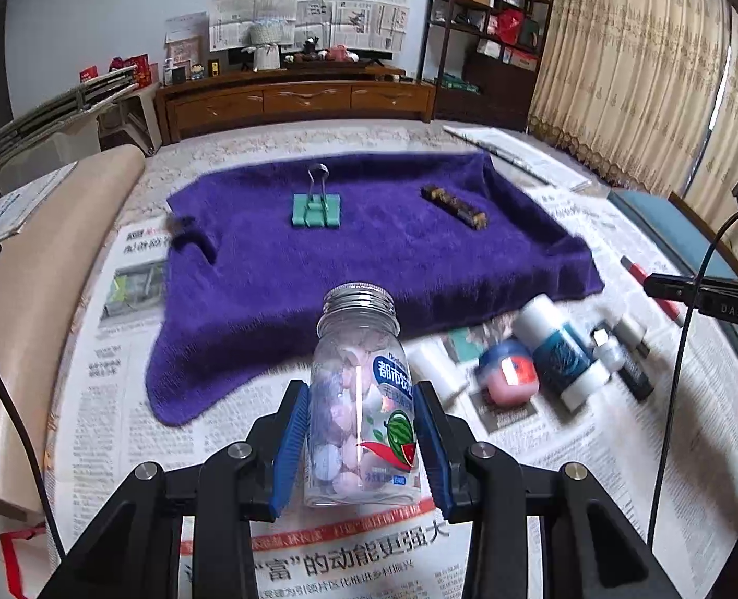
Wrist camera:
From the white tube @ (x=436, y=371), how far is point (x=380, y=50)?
230.5 centimeters
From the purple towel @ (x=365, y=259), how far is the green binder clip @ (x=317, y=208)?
6.8 centimeters
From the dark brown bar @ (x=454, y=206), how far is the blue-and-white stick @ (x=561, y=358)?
19.2 centimeters
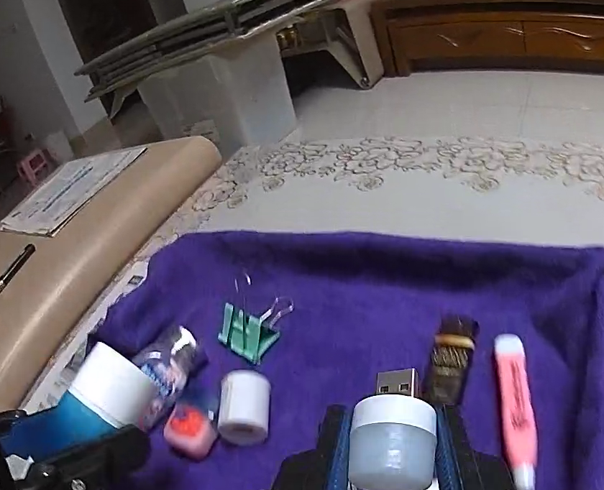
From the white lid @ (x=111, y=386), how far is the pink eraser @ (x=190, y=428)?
9.1 centimeters
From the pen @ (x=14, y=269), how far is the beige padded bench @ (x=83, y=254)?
12.5 centimeters
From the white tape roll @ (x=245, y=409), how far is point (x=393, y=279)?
13.1 centimeters
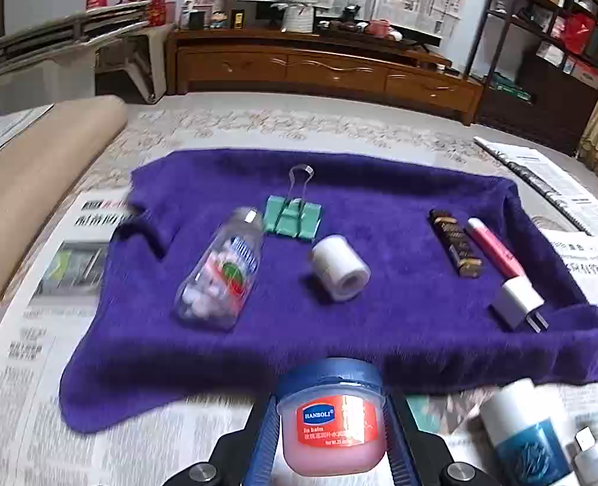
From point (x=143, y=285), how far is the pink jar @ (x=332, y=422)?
15.0 centimeters
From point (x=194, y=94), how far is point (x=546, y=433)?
213.7 centimeters
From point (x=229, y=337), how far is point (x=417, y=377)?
10.1 centimeters
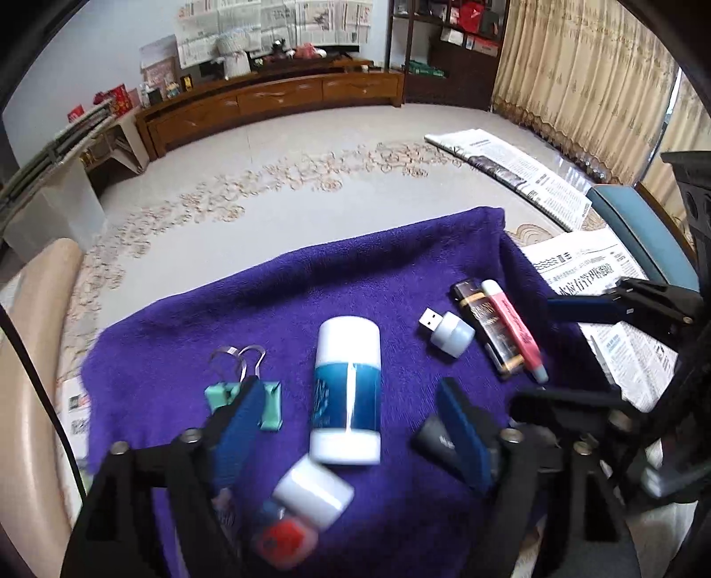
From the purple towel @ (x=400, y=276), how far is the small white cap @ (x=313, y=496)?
16.0 centimeters
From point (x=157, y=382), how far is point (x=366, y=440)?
14.7 centimeters
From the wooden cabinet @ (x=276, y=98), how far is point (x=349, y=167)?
161.9 centimeters
